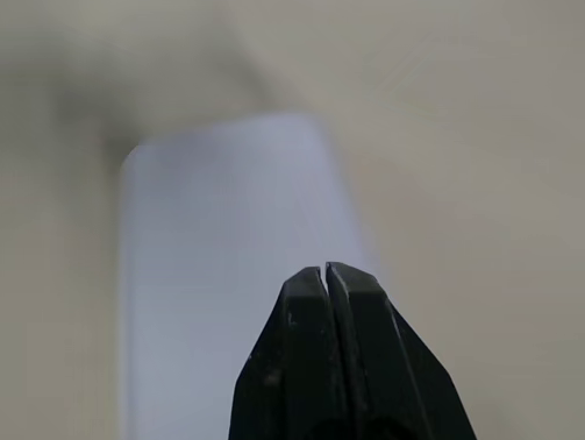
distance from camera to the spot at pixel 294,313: 3 in
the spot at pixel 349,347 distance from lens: 3 in
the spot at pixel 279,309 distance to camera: 3 in
